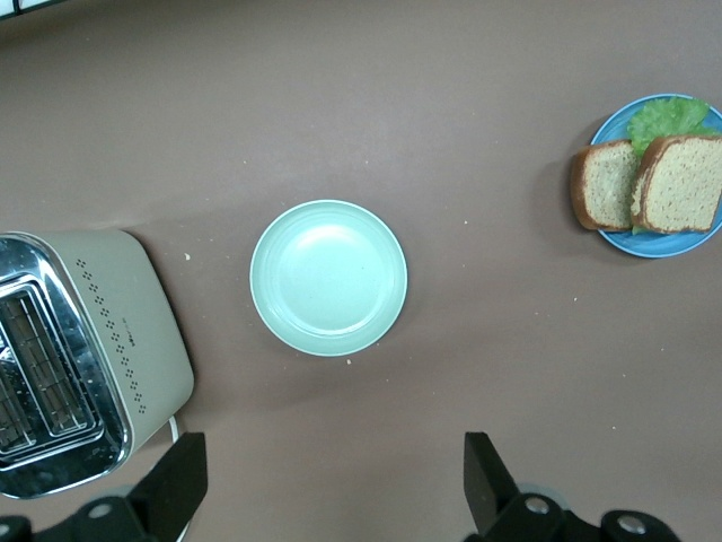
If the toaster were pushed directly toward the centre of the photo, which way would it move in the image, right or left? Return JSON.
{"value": "right"}

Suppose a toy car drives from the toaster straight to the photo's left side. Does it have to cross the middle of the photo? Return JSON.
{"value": "no"}

